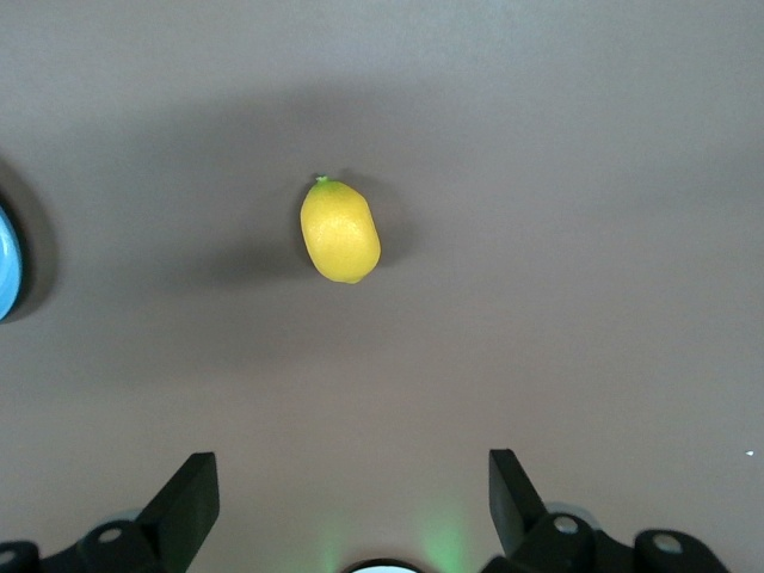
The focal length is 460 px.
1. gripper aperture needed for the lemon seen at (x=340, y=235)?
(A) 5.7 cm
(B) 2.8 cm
A
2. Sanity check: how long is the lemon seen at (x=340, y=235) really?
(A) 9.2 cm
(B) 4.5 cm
A
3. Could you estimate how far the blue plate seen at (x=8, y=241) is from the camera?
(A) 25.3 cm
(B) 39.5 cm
B
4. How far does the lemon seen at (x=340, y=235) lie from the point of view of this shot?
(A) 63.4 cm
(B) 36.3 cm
B
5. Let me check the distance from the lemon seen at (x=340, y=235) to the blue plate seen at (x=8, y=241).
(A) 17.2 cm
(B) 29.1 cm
B
